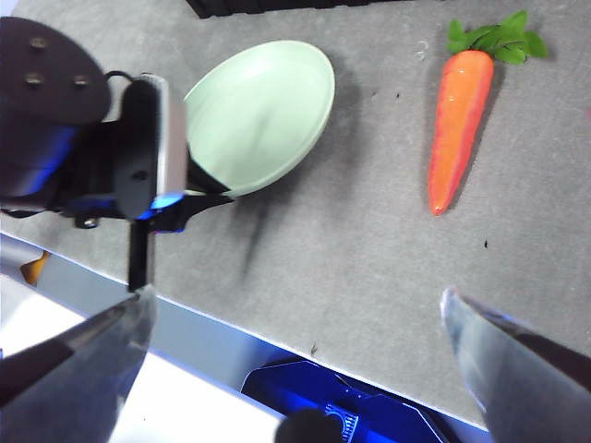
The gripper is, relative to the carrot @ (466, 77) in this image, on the left.
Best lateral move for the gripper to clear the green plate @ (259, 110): right.
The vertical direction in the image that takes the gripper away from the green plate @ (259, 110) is down.
